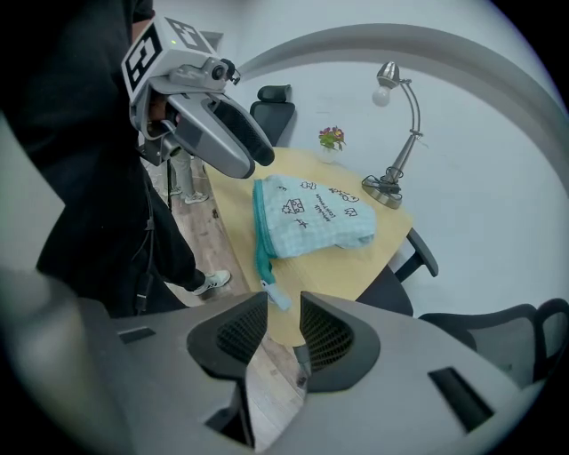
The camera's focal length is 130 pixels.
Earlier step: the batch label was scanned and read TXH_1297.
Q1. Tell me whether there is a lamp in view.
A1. Yes, there is.

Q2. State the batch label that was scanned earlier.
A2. The scanned batch label was TXH_1297.

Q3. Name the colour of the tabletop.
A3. Pale yellow

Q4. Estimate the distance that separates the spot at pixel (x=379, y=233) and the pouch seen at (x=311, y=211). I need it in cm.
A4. About 18.7 cm.

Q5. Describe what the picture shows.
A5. A wide-angle view from a gripper shows a table with a folded light-blue checked fabric item, a metal desk lamp and a small plant, with chairs around it and a person in dark clothes beside another gripper.

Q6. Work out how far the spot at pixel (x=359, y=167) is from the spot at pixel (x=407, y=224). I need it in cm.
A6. About 49.9 cm.

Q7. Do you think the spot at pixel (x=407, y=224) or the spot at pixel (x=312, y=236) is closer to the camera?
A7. The spot at pixel (x=312, y=236).

